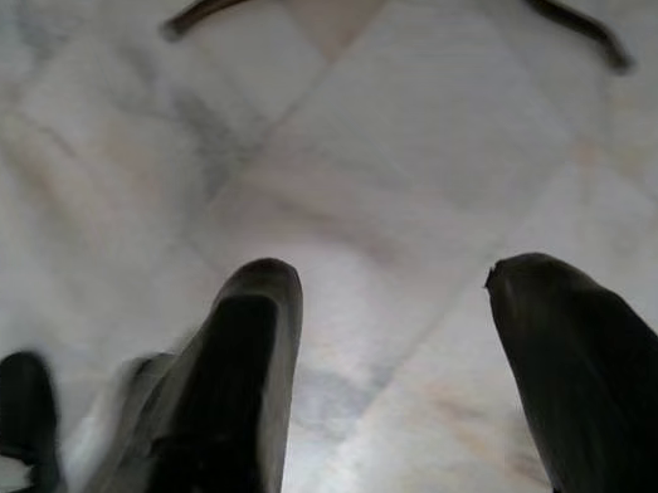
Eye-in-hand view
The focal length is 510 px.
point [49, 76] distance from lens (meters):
0.655
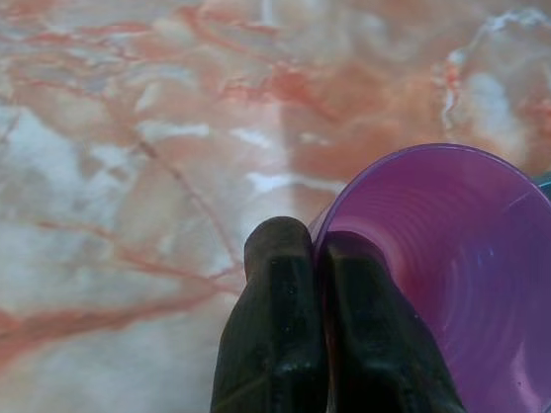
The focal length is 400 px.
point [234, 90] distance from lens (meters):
0.231
